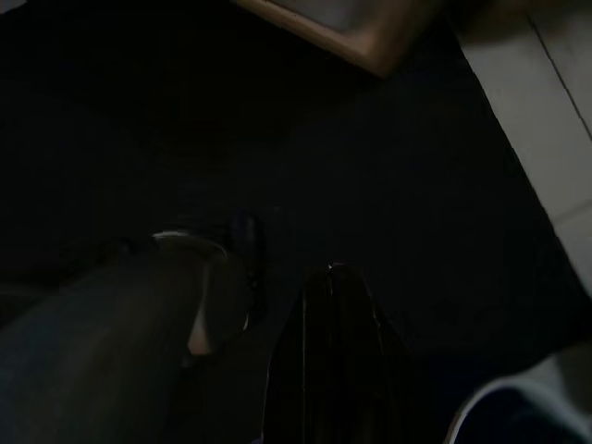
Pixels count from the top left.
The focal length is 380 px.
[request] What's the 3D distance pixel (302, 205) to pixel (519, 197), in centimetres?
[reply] 36.6
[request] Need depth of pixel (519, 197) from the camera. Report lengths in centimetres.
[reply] 63.0
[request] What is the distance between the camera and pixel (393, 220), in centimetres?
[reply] 62.5
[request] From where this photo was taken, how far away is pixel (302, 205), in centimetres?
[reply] 62.5
